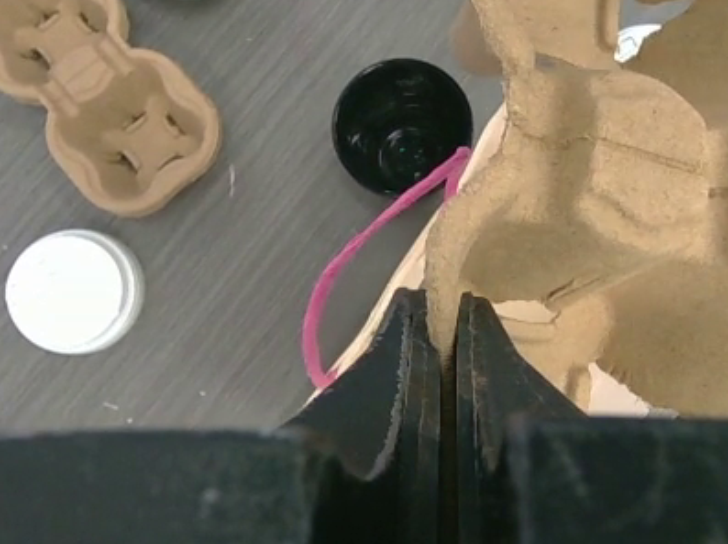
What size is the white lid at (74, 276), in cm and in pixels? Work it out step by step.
Actual size: about 8.7 cm
Edge pixels: (74, 229), (74, 352)
Size in the image = 352 - 229 = 123 px
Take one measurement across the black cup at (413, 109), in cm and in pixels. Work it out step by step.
Actual size: about 8.8 cm
Edge pixels: (341, 162), (453, 80)
Size in the image = sqrt((453 - 341)^2 + (162 - 80)^2) = 139 px
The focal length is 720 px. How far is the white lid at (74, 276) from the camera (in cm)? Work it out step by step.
Distance = focal length * actual size / size in the image = 720 * 8.7 / 123 = 50.9 cm
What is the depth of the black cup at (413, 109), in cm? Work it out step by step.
Distance = focal length * actual size / size in the image = 720 * 8.8 / 139 = 45.6 cm
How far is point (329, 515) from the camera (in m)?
0.038
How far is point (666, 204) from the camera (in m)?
0.147
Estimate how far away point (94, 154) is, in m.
0.504
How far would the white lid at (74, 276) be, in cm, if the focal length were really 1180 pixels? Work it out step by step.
Distance = focal length * actual size / size in the image = 1180 * 8.7 / 123 = 83.5 cm
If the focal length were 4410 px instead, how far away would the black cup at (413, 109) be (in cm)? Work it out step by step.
Distance = focal length * actual size / size in the image = 4410 * 8.8 / 139 = 279.2 cm
